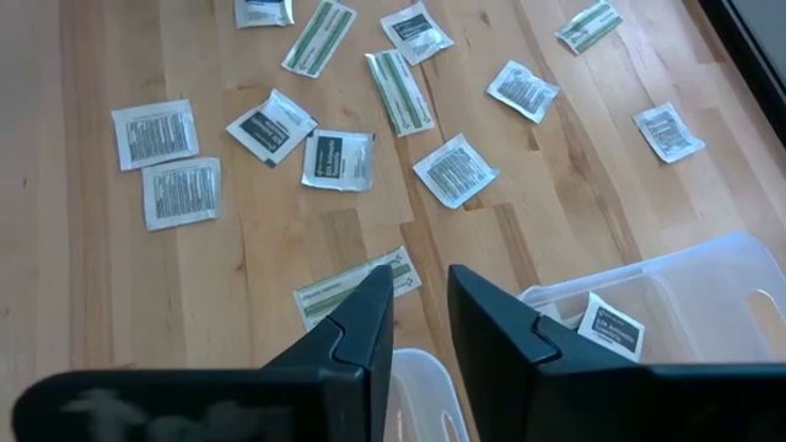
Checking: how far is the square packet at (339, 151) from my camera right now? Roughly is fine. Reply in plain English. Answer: The photo places the square packet at (339, 151) at a depth of 13 inches.
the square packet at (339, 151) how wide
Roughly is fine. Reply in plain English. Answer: The real-world width of the square packet at (339, 151) is close to 2 inches.
